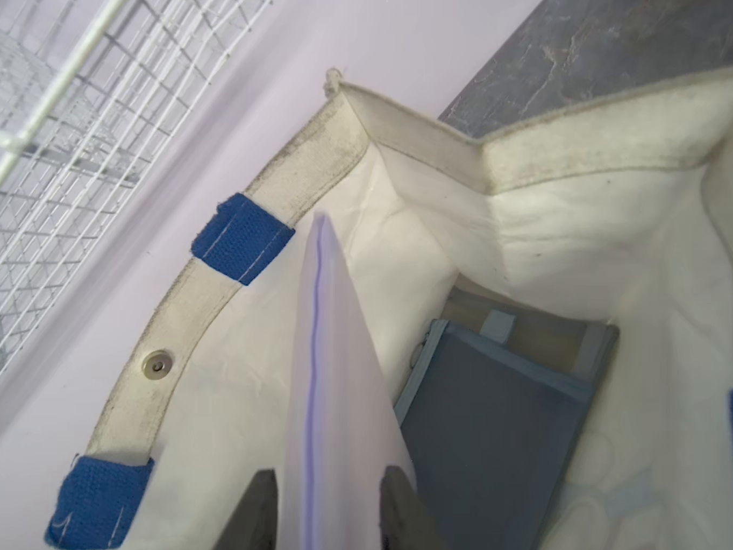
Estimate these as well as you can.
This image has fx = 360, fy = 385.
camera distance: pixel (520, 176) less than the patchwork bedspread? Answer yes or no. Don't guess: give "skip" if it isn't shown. skip
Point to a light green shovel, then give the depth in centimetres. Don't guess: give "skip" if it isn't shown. skip
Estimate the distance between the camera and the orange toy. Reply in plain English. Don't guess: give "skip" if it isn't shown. skip
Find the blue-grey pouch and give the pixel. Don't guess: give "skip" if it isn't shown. (498, 413)
